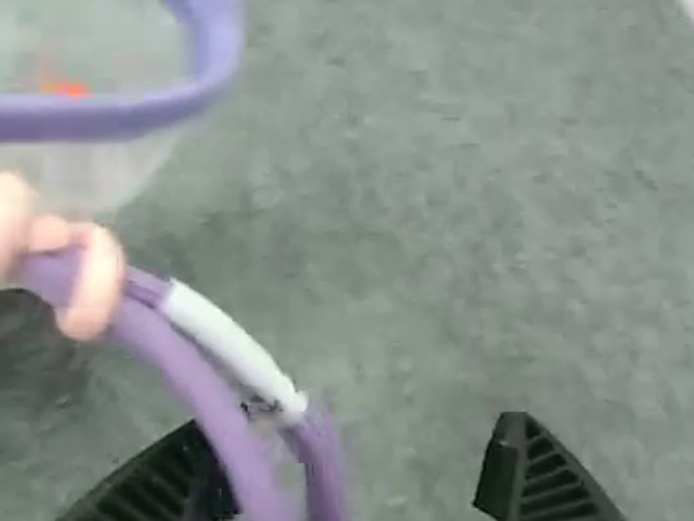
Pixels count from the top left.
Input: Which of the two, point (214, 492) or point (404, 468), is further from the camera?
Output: Point (404, 468)
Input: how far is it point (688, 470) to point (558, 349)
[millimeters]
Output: 96 mm
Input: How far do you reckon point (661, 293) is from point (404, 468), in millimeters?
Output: 176 mm
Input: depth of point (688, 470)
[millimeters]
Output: 380 mm
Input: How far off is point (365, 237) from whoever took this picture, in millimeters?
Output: 347 mm
